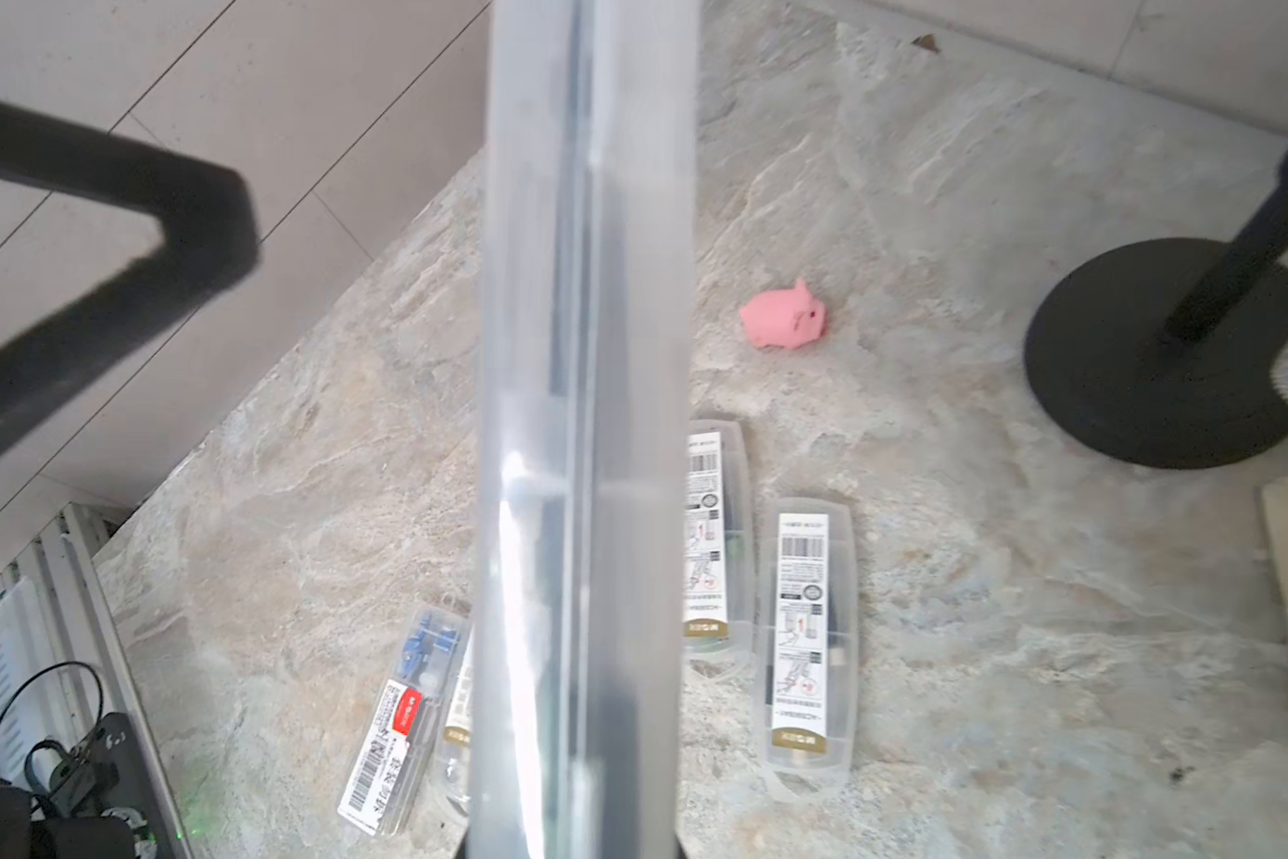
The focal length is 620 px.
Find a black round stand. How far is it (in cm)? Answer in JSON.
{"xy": [1166, 400], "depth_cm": 28.7}
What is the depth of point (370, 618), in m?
0.432
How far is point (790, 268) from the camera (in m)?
0.410
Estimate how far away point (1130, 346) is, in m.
0.302
